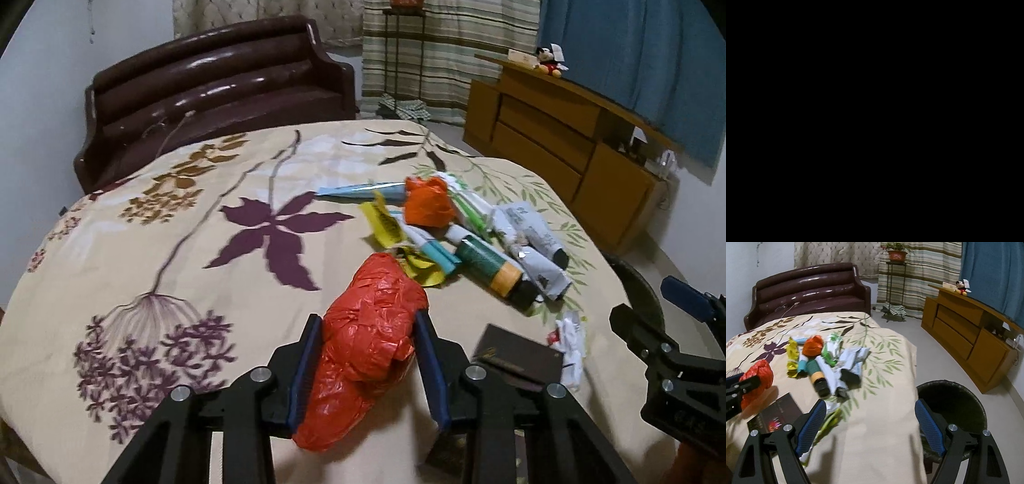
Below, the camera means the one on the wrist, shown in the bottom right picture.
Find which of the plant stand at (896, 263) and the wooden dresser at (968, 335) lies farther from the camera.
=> plant stand
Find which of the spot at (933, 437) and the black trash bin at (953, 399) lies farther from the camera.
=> black trash bin at (953, 399)
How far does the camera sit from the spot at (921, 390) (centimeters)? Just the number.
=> 35.4
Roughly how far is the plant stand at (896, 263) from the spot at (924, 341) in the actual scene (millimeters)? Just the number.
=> 1241
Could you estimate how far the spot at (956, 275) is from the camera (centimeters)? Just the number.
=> 140.1
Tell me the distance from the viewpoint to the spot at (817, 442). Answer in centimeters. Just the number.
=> 12.2
